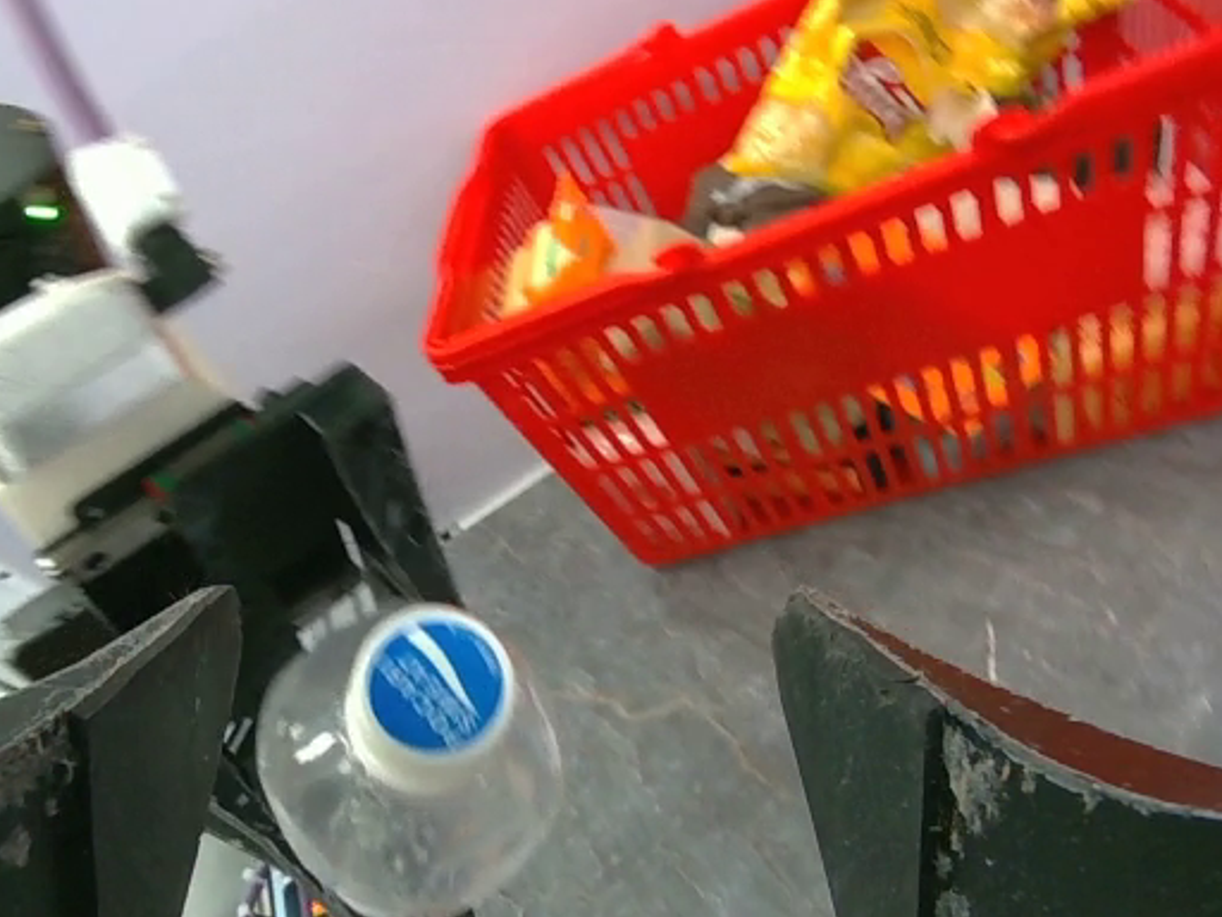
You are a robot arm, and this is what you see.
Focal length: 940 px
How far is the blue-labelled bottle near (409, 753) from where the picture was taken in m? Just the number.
0.162
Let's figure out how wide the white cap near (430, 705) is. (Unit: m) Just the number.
0.029
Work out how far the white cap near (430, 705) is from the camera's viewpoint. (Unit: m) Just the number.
0.165
